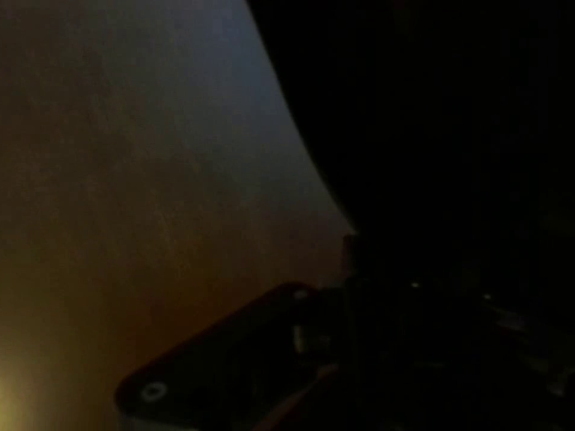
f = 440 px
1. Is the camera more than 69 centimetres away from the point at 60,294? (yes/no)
no
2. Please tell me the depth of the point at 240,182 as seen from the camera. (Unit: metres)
about 0.338 metres
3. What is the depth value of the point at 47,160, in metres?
about 0.271 metres
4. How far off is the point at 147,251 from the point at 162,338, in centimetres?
about 7.9 centimetres
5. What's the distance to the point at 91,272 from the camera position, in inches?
about 12.1 inches
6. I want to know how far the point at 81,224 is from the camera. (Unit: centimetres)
about 29.4 centimetres
